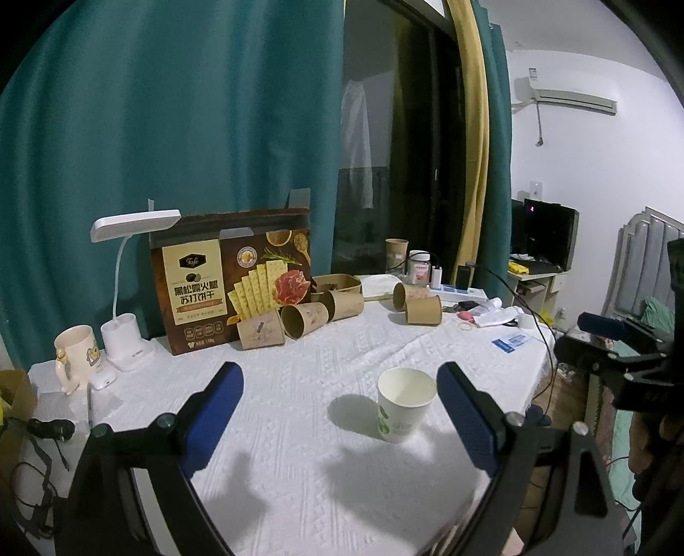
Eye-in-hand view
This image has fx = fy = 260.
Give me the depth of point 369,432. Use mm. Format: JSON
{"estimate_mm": 319}
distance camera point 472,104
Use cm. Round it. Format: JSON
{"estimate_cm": 87}
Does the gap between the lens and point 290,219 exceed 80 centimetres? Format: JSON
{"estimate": false}
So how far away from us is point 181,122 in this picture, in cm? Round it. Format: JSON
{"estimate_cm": 40}
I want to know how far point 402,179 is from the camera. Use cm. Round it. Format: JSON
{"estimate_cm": 134}
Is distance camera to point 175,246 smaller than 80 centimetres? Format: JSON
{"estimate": true}
